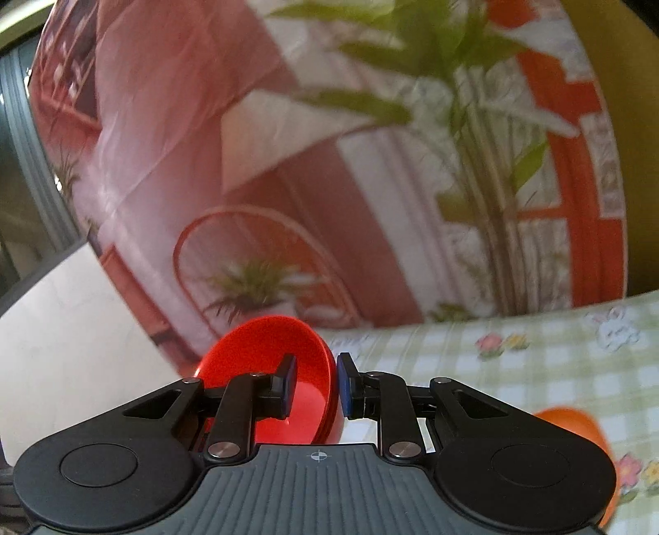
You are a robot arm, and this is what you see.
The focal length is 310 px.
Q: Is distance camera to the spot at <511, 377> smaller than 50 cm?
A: Yes
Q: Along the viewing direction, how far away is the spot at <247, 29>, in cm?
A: Approximately 33.5 cm
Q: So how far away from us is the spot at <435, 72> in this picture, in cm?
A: Approximately 30.4 cm
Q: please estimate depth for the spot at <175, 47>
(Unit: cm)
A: Approximately 37.7 cm
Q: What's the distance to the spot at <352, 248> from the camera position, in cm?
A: Approximately 53.1 cm
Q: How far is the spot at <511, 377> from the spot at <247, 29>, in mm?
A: Approximately 628 mm
